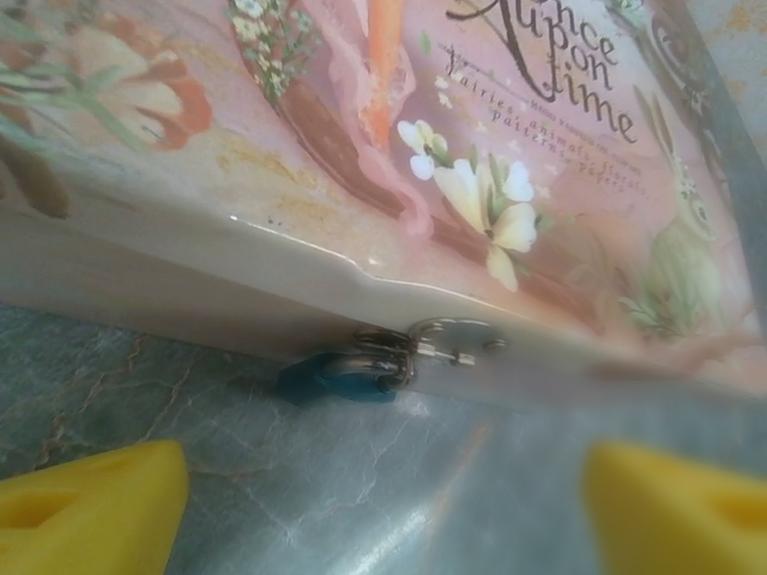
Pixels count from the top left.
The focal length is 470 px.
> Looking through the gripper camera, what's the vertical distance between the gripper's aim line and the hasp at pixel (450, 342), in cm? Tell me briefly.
About 2 centimetres up.
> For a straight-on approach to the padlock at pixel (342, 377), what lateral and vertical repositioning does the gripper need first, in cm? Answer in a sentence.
The offset is 1 centimetre to the left and 0 centimetres up.
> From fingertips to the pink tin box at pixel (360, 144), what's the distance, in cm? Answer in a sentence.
The gap is 6 centimetres.
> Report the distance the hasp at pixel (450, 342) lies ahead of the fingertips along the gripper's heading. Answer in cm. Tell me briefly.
About 1 centimetre.
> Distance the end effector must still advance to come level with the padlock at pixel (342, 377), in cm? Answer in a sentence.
I'd say 2 centimetres.
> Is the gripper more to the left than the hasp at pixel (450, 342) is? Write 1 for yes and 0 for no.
1
